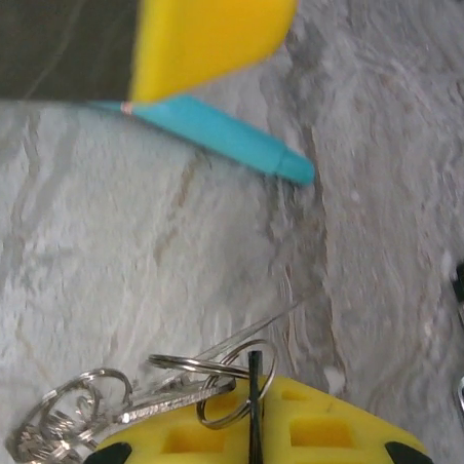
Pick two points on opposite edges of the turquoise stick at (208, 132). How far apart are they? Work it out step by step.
Physical size ≈ 3.3 cm
Opposite edges: (203, 146), (217, 110)
Size in the image = √((217 - 203)² + (146 - 110)²) = 39 px
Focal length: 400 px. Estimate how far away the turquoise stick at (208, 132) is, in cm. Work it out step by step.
Distance = focal length × physical size / size in the image = 400 × 3.3 / 39 = 33.8 cm
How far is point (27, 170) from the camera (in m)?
0.300
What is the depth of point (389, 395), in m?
0.321
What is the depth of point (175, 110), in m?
0.328
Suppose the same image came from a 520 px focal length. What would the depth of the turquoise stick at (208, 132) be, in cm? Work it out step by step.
Distance = focal length × physical size / size in the image = 520 × 3.3 / 39 = 44.0 cm
